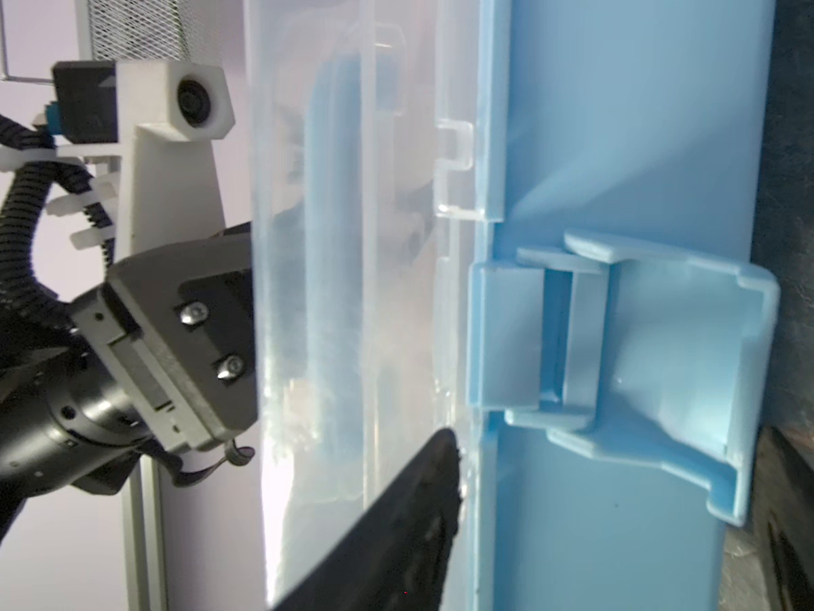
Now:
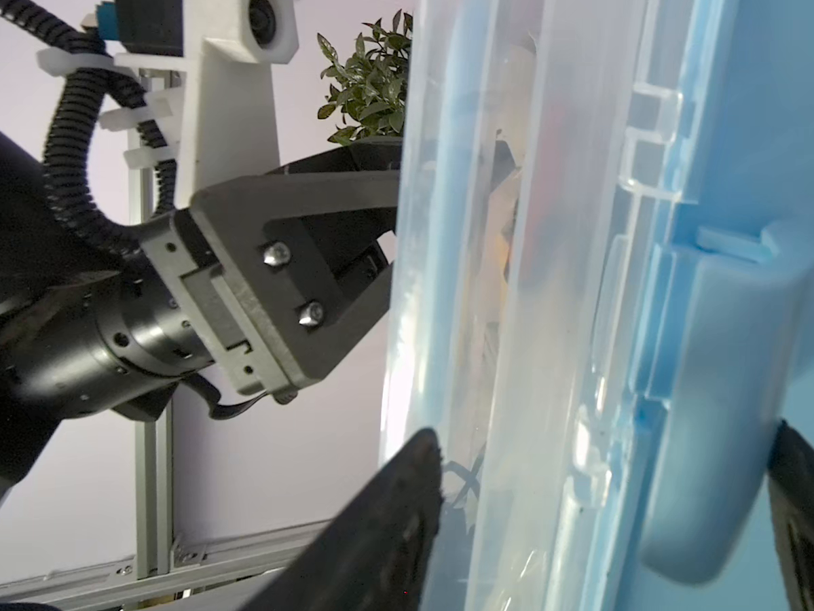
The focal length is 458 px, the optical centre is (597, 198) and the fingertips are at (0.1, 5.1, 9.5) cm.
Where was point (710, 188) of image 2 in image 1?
[523, 205]
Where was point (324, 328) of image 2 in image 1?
[243, 379]
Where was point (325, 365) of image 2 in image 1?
[246, 416]
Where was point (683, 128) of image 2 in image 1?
[477, 153]
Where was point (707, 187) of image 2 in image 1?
[515, 204]
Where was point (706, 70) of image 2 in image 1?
[488, 99]
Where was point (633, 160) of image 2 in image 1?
[445, 188]
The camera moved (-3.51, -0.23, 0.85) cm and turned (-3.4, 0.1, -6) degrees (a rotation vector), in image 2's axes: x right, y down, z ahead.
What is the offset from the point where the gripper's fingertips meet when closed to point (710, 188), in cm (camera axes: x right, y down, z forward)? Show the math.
Match in image 1: (523, 205)
Lens distortion: small
Without the rotation = (523, 205) rotated by (3.4, -0.1, 6) degrees = (523, 170)
Parallax in x = 523 - 710 = -187 px
Pixels from centre = 523 - 597 = -74 px
Depth = (focal length · move right - pixels from centre · move ahead) / parallax = (458 · (-3.51) - (-74) · 0.85) / (-187) = (-1607.58 - (-62.9)) / (-187) = -1544.68 / (-187) = 8.3 cm
Right of the camera = (x - centre x) · depth / focal length = (710 - 597) · 8.3 / 458 = 2.0 cm
Down from the camera = (y - centre y) · depth / focal length = (188 - 198) · 8.3 / 458 = -0.2 cm
From the fingertips = (right, down, depth) - fingertips = (2.0, -0.2, 8.3) - (0.1, 5.1, 9.5) = (1.9, -5.3, -1.2) cm
Would the fingertips close on that exact spot? no
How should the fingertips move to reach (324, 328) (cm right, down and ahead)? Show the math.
Match in image 1: (243, 379)
Lens distortion: small
Without the rotation = (243, 379) rotated by (3.4, -0.1, 6) degrees = (233, 312)
Parallax in x = 233 - 324 = -91 px
Pixels from centre = 233 - 597 = -364 px
Depth = (focal length · move right - pixels from centre · move ahead) / parallax = (458 · (-3.51) - (-364) · 0.85) / (-91) = (-1607.58 - (-309.4)) / (-91) = -1298.18 / (-91) = 14.3 cm
Right of the camera ≈ -8.6 cm
Down from the camera ≈ 3.8 cm
From the fingertips = (right, down, depth) - fingertips = (-8.6, 3.8, 14.3) - (0.1, 5.1, 9.5) = (-8.7, -1.3, 4.8) cm
Would the fingertips close on that exact spot? no
